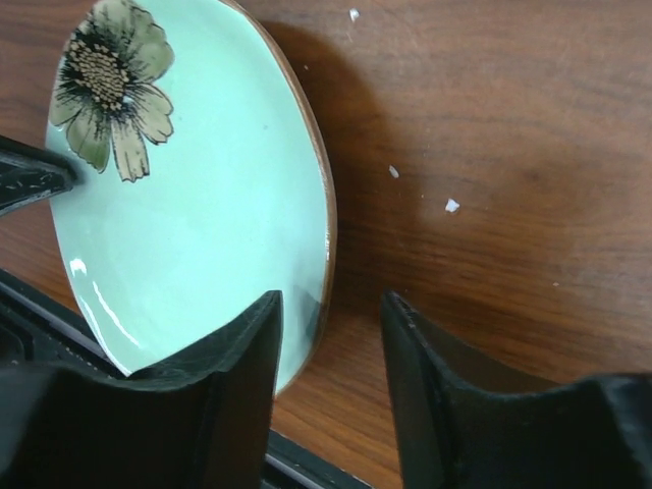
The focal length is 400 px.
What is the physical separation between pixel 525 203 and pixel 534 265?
0.077ft

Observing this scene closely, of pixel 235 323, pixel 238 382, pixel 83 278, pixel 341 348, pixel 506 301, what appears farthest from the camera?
pixel 83 278

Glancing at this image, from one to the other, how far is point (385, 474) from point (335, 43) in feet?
0.67

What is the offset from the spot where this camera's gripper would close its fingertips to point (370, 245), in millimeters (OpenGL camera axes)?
(17, 20, -29)

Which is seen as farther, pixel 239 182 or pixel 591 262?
pixel 239 182

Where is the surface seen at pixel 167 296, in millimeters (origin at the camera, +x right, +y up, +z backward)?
(-91, -25, -218)

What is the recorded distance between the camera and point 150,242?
217mm

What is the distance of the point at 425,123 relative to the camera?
156mm

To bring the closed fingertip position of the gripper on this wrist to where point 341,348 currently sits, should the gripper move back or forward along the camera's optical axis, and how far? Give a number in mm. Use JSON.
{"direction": "forward", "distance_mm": 49}

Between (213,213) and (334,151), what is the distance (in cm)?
6.4

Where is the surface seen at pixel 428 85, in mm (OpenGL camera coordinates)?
(36, 63, -152)

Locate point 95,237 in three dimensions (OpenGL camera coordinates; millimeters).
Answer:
(-141, 8, -235)

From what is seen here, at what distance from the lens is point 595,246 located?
137 mm

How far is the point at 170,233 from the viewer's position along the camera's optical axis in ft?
0.68

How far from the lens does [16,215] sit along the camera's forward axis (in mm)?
333

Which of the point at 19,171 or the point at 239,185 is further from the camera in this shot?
the point at 19,171

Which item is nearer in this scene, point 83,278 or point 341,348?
point 341,348

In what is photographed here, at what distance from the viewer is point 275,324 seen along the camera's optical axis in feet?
0.45

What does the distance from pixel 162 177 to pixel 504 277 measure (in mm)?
166

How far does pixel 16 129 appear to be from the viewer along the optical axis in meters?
0.30

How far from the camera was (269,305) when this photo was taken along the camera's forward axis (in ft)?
0.42

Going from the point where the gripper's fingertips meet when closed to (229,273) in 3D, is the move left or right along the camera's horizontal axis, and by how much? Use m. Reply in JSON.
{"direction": "left", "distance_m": 0.048}

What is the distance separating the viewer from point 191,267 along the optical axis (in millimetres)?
204

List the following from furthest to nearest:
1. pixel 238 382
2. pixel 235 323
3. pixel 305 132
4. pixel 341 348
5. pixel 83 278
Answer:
pixel 83 278 > pixel 341 348 > pixel 305 132 > pixel 235 323 > pixel 238 382

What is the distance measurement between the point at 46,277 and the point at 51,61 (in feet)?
0.56

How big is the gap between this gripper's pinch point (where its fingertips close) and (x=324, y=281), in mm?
11

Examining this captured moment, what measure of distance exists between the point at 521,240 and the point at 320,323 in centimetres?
8.0
